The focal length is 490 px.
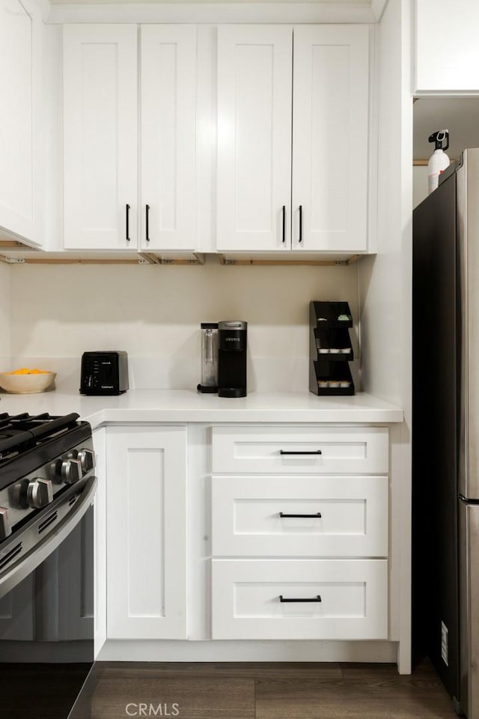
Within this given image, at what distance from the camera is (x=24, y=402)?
6.02 ft

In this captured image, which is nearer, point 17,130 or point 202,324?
point 17,130

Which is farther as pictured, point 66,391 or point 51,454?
point 66,391

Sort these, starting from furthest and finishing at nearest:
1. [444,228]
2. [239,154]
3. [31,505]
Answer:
[239,154] → [444,228] → [31,505]

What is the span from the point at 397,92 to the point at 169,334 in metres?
1.34

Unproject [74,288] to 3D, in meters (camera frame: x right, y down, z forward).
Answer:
(-0.78, -0.33, 2.32)

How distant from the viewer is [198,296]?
2318mm

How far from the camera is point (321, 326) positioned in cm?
207

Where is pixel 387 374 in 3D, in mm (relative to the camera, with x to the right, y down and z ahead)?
(563, 56, 1879)

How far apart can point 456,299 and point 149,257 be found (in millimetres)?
1256

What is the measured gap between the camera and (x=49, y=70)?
196 cm

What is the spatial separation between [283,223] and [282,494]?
1044 mm

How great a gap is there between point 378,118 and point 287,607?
6.10 ft

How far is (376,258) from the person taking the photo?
79.4 inches

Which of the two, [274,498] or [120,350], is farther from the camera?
[120,350]

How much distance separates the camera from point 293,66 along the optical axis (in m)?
1.94

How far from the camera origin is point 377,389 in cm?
203

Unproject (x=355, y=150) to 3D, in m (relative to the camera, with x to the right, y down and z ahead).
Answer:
(0.46, -0.83, 1.96)

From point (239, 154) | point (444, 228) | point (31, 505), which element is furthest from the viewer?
point (239, 154)

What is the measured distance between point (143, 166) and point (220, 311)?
71 cm

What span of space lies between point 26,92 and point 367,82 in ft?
4.25

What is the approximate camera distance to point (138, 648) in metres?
1.75

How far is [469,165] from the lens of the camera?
139cm
